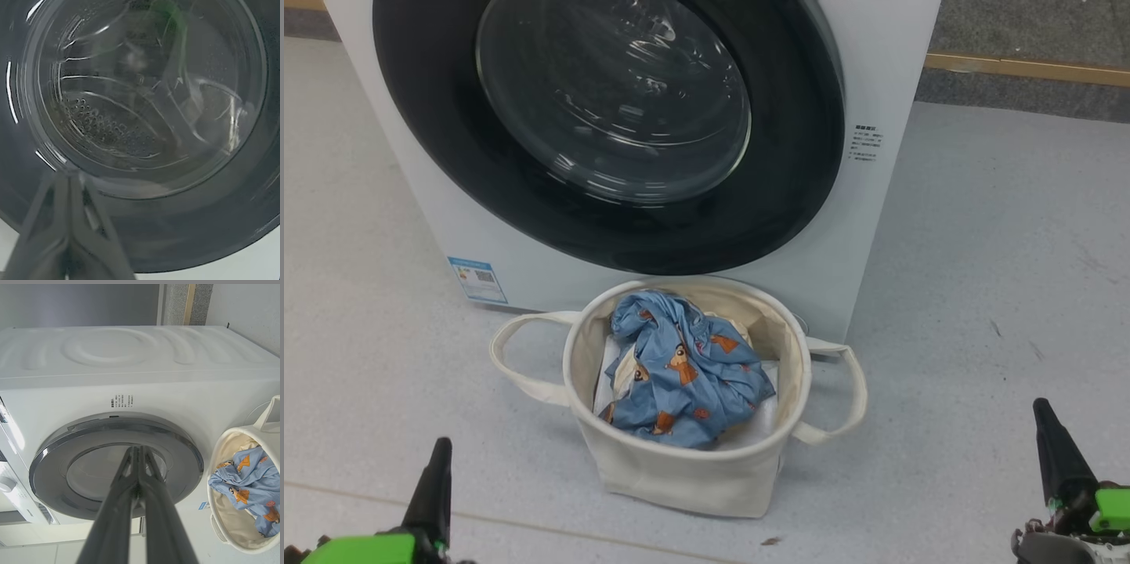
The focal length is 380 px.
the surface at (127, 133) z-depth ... 0.529m
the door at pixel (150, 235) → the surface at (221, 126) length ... 0.168m
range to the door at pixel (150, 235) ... 0.518m
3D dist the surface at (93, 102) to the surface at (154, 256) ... 0.221m
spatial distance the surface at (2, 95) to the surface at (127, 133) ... 0.173m
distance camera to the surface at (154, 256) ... 0.520m
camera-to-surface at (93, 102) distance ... 0.519m
